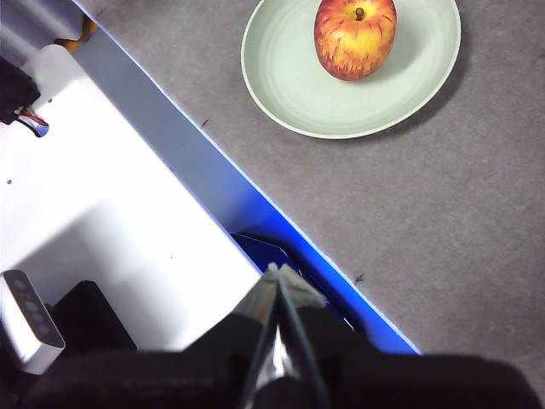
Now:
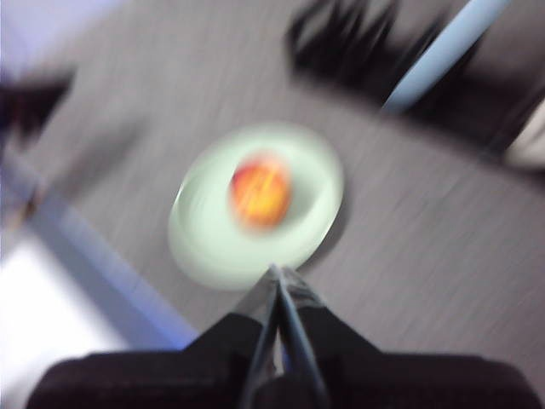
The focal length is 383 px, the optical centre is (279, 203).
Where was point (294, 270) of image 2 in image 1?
[386, 134]
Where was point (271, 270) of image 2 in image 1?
on the gripper
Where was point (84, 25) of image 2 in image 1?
out of view
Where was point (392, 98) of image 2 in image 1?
out of view
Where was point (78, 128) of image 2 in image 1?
out of view
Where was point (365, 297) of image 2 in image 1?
[473, 175]
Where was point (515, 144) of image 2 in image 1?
out of view
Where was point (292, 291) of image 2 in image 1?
on the gripper
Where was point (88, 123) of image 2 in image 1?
out of view
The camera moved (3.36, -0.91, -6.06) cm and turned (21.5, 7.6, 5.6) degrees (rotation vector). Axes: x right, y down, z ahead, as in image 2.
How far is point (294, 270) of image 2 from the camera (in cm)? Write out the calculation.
In image 1: (386, 134)
Lens distortion: small
With the camera's turn undone = (386, 134) rotated by (-21.5, -7.6, -5.6) degrees = (332, 272)
Disparity in x = 332 - 294 = 38 px
Pixels from centre = 332 - 279 = 53 px
Depth = (focal length * move right - pixels from centre * move ahead) / disparity = (383 * 3.36 - 53 * (-6.06)) / 38 = (1286.88 - (-321.18)) / 38 = 1608.06 / 38 = 42.3 cm
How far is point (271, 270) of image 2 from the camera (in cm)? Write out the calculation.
In image 1: it moves with the camera, so can't triangulate
Estimated depth ~ 12.9 cm
